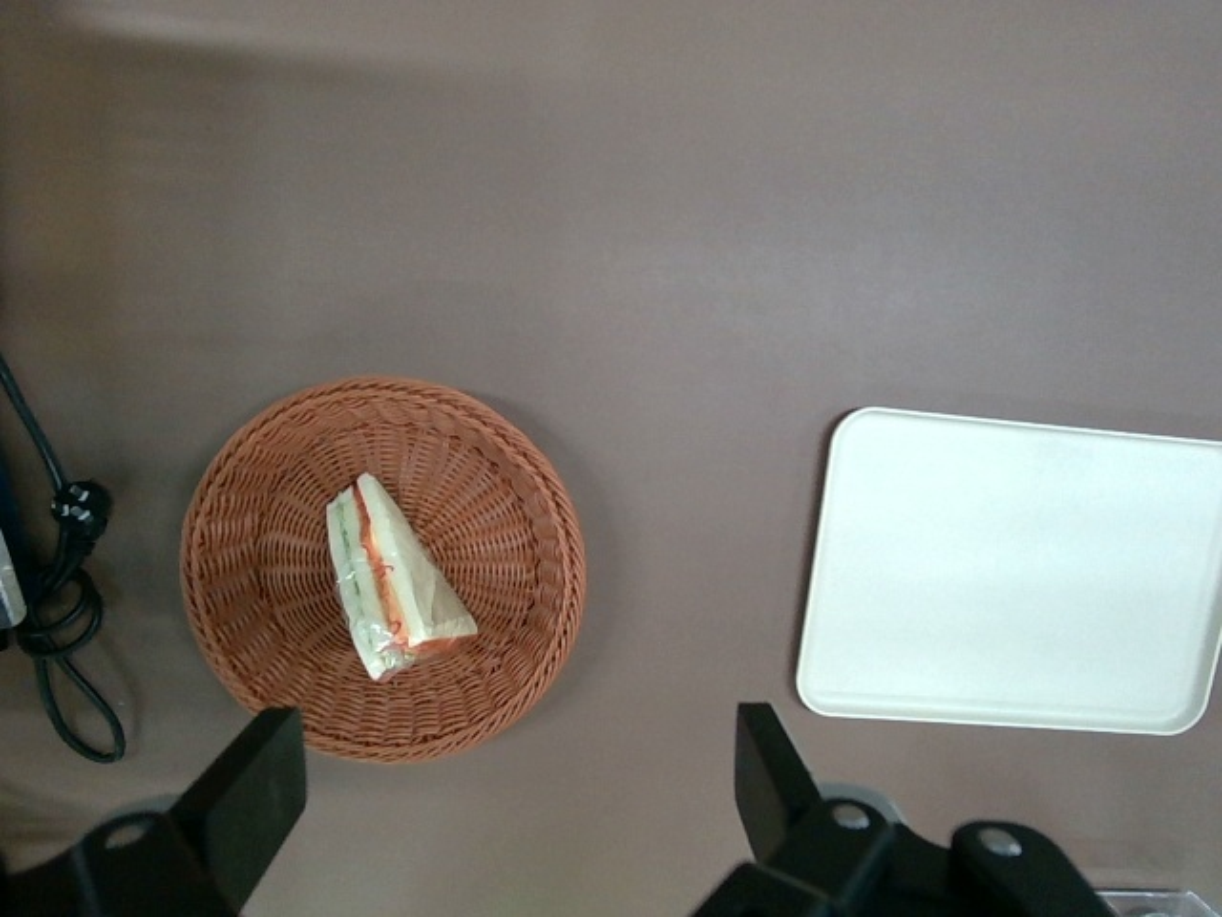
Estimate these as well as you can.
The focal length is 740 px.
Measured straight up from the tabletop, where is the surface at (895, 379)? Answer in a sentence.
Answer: The surface at (895, 379) is 0.0 centimeters above the tabletop.
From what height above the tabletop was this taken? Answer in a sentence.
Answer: The lens's height over the tabletop is 58.6 centimeters.
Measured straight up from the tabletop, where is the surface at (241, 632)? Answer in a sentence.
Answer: Relative to the tabletop, the height of the surface at (241, 632) is 3.6 centimeters.
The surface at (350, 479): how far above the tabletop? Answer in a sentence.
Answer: The surface at (350, 479) is 1.7 centimeters above the tabletop.
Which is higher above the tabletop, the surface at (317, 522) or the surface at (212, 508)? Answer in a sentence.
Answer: The one that's higher is the surface at (212, 508).
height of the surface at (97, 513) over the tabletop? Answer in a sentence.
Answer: Measured up from the tabletop, the surface at (97, 513) is at 1.9 centimeters.
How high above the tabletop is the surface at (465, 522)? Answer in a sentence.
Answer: The surface at (465, 522) is 1.9 centimeters above the tabletop.
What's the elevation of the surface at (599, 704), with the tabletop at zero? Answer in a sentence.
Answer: The surface at (599, 704) is 0.0 centimeters above the tabletop.
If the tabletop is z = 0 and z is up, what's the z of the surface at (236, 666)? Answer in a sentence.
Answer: Relative to the tabletop, the height of the surface at (236, 666) is 5.0 centimeters.
